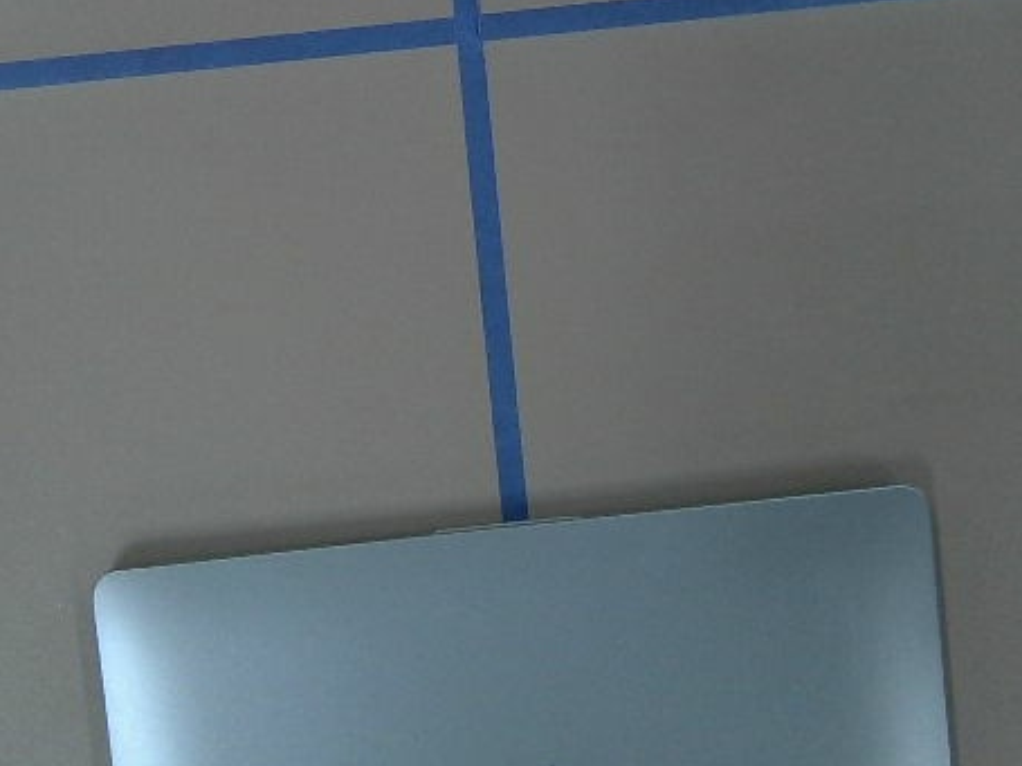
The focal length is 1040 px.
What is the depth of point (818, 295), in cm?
38.8
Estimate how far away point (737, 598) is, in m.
0.380
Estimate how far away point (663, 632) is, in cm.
38.1
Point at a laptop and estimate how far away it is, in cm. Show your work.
Location: (749, 643)
Opposite edges: (99, 635), (940, 635)
Size in the image = 940 - 99 = 841 px
Real size ≈ 30.8 cm
Depth = focal length * real size / size in the image = 1040 * 30.8 / 841 = 38.1 cm
